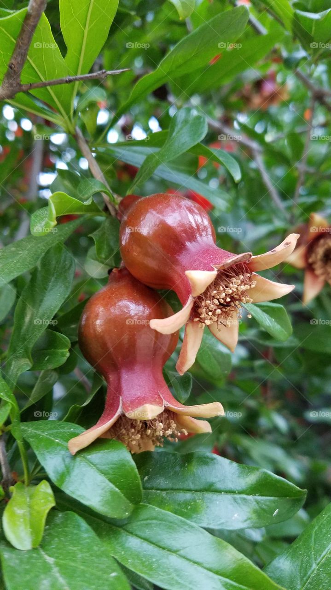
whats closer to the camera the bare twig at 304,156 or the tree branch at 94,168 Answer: The tree branch.
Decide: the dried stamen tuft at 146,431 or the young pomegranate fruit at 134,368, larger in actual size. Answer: The young pomegranate fruit.
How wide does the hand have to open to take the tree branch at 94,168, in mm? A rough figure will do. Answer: 3 mm.
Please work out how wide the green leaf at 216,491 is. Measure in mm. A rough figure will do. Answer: 20 mm.
